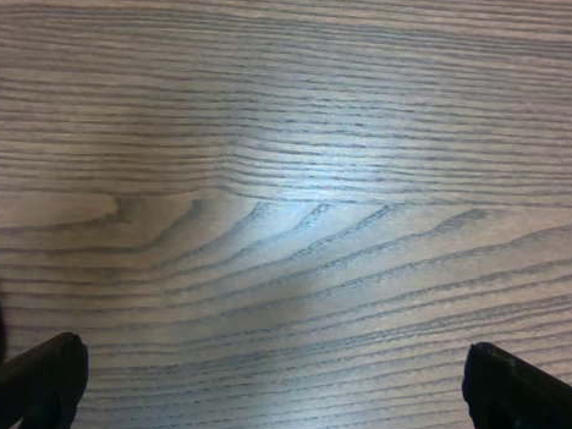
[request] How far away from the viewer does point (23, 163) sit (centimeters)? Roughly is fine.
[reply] The camera is 18 cm from point (23, 163).
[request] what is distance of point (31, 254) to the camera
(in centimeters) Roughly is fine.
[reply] Around 18 cm.
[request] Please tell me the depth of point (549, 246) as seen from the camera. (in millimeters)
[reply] Somewhere near 216 mm.
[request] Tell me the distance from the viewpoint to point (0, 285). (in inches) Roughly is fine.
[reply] The camera is 7 in from point (0, 285).
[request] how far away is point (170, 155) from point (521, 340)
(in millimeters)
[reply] Approximately 208 mm.
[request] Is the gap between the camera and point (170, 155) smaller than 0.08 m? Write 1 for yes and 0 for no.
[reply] 0
